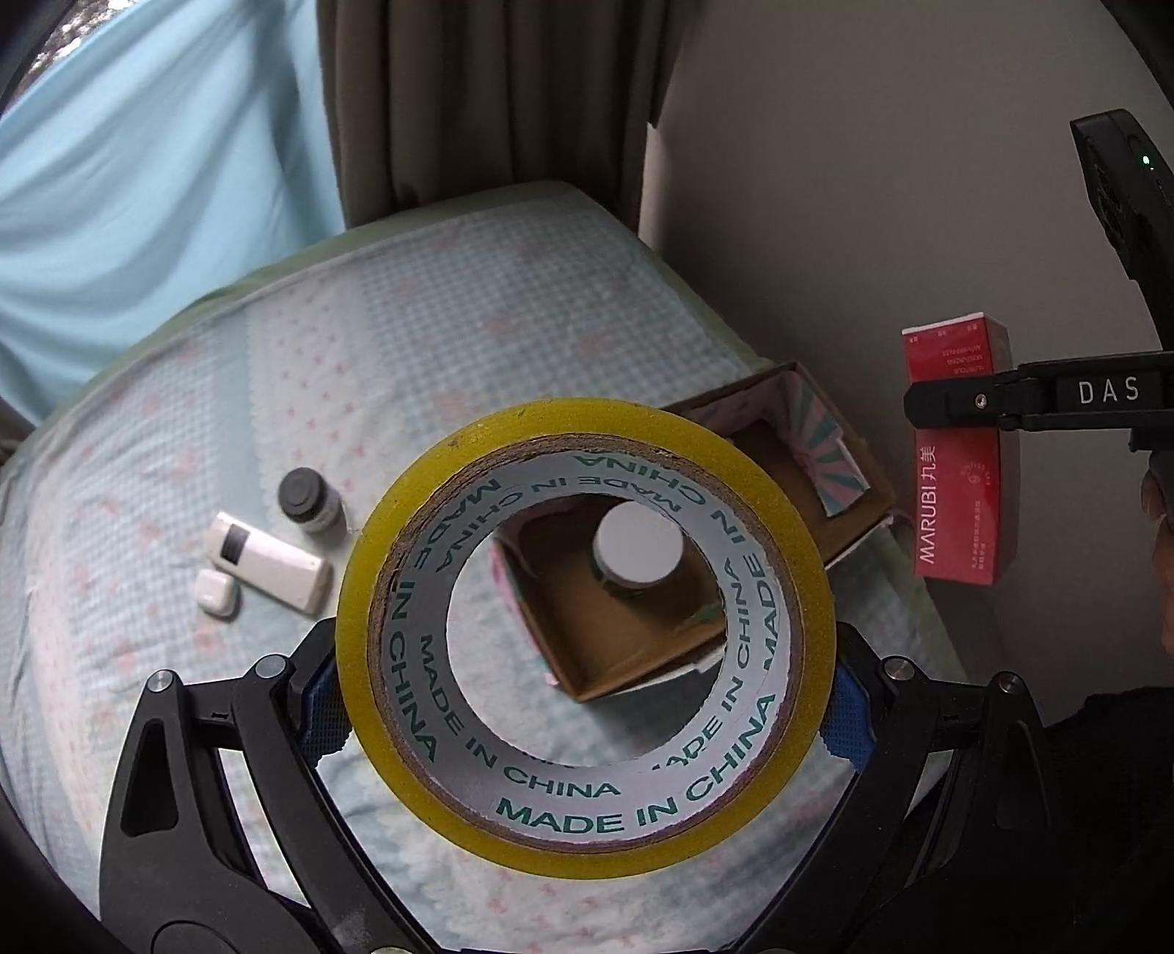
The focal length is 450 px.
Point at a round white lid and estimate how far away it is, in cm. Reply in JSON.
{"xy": [637, 548], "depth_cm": 32.6}
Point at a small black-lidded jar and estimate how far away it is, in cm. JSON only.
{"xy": [307, 498], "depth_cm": 33.8}
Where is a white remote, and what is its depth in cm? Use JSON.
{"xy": [263, 561], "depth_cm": 33.2}
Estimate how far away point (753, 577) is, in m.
0.09
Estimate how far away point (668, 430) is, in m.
0.09
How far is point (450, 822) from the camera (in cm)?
6.5
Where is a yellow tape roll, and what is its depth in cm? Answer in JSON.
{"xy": [523, 813], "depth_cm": 7.4}
